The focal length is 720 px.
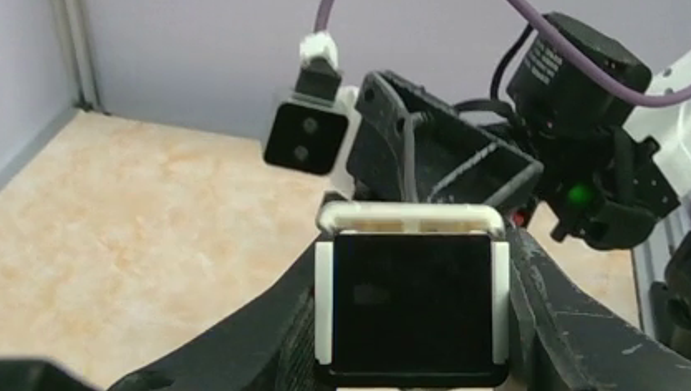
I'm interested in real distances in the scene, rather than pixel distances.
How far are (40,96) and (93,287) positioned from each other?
329mm

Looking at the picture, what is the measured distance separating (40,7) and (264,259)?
0.437 metres

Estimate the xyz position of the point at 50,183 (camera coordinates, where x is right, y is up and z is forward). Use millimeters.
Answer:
(-332, 16, 855)

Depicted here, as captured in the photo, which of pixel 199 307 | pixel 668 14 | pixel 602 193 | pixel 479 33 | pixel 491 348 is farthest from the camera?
pixel 479 33

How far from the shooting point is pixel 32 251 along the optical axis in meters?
0.767

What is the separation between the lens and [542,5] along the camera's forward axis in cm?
79.0

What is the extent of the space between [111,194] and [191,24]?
23.9 cm

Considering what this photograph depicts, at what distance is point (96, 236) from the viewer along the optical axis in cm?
78.7

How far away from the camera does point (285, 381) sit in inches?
3.24

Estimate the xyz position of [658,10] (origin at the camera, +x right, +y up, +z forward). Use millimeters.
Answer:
(351, 207, 758)

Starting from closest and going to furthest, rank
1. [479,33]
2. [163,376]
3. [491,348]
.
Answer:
[163,376], [491,348], [479,33]

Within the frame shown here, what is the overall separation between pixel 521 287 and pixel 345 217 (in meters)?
0.029

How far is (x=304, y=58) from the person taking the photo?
0.398m

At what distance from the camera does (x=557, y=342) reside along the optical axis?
0.087 metres

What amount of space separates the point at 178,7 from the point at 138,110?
0.597 ft

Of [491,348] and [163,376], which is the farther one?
[491,348]

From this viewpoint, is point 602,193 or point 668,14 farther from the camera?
point 668,14

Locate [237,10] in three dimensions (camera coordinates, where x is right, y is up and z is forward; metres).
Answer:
(-0.131, 0.228, 0.890)

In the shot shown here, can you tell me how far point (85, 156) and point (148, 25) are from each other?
0.185m

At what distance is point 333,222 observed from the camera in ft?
0.365

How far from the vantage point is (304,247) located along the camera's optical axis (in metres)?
0.780

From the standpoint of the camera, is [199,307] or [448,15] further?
[448,15]

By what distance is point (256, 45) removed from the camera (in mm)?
915
